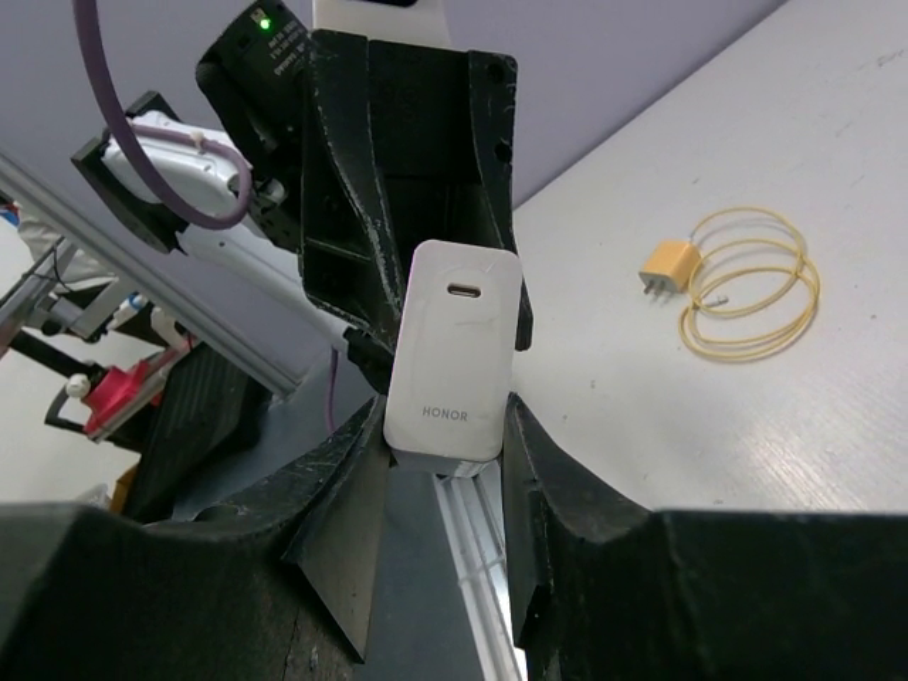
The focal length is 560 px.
Query: If a ripple spread out evenly in all directions from the camera, which object would it pass second, the adapter at pixel (449, 390) or the plug at pixel (670, 268)?
Result: The plug.
Query: After a horizontal flip of the picture, would the plug at pixel (670, 268) sit further to the left or right than the adapter at pixel (449, 390)?
Result: Left.
Query: To get the plug at pixel (670, 268) farther from the gripper, should someone slide it right or left in the camera image?
Result: Right.
